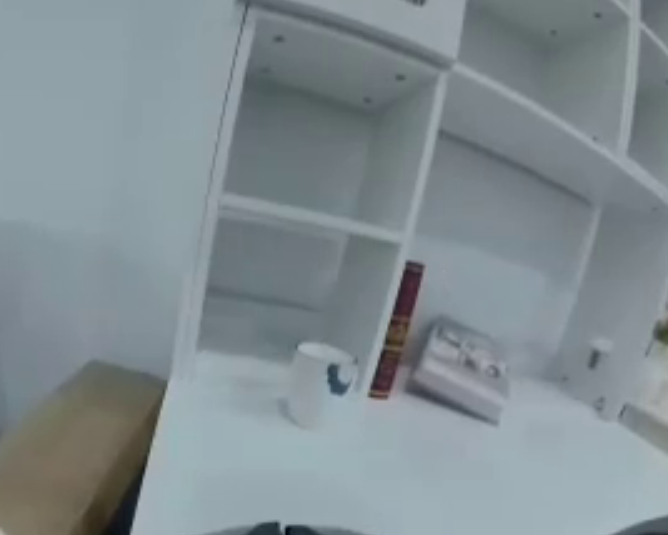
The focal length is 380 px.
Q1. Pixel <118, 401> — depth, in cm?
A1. I'd estimate 53 centimeters.

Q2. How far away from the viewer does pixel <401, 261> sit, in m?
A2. Looks like 0.55 meters.

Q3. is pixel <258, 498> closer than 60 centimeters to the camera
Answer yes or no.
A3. yes

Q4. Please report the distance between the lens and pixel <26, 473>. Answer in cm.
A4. Its depth is about 30 centimeters.

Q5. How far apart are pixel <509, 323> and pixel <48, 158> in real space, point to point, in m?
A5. roughly 1.11 meters

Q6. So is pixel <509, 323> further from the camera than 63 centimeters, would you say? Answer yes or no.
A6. yes

